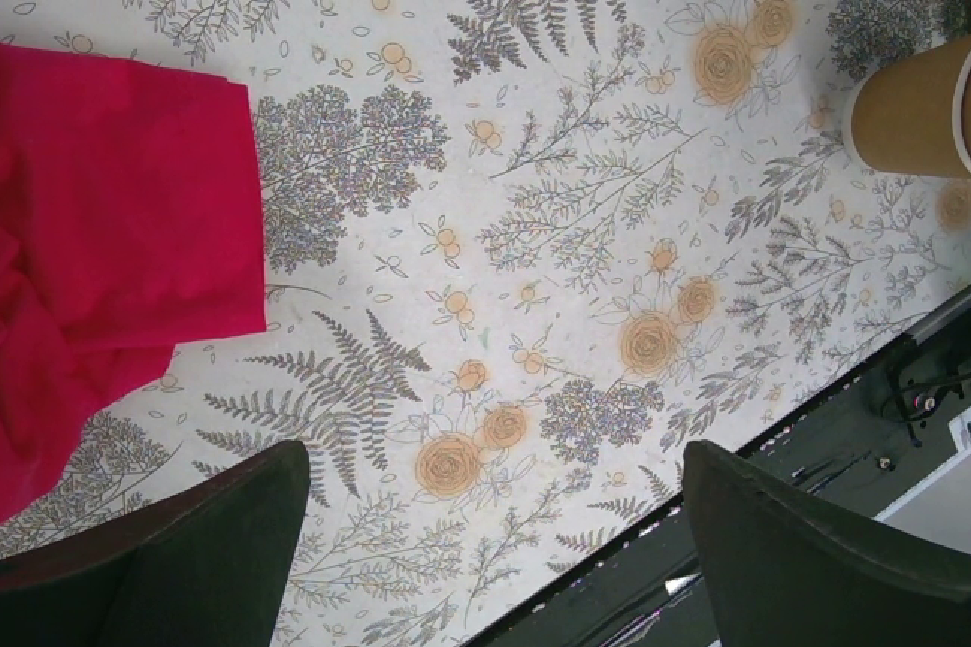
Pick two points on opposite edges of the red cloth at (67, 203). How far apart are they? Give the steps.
Real size ≈ 18.2 cm
Opposite edges: (67, 54), (67, 457)
Size in pixels = 457 - 54 = 403 px
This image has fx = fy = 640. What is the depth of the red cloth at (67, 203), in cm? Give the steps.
Depth = focal length × real size / size in pixels = 640 × 18.2 / 403 = 28.9 cm
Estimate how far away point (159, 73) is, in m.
0.289
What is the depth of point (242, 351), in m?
0.337
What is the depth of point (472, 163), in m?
0.350
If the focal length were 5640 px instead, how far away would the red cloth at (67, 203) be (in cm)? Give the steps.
Depth = focal length × real size / size in pixels = 5640 × 18.2 / 403 = 254.7 cm
